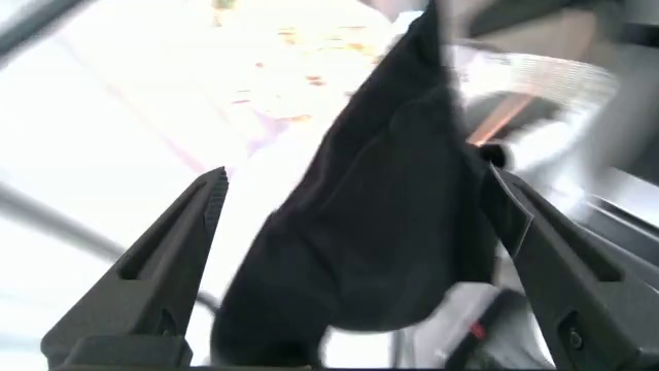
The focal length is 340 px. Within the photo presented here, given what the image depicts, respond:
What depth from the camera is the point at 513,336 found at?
1.281 ft

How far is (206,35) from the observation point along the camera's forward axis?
2.144 feet

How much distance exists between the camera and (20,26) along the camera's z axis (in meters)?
0.395

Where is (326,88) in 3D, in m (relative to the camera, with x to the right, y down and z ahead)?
(0.005, -0.206, 0.704)

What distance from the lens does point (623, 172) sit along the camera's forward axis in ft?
1.294

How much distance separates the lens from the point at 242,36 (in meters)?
0.638

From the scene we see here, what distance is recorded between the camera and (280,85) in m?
0.712

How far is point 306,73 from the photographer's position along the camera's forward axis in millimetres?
679

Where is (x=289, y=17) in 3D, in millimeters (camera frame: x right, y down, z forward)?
(-62, -305, 602)

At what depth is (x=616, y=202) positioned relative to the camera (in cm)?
37.9

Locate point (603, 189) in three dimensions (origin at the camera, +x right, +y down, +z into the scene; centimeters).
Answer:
(32.9, 0.3, 39.0)

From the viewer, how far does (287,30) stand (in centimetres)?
62.0

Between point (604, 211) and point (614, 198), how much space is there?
0.018 m
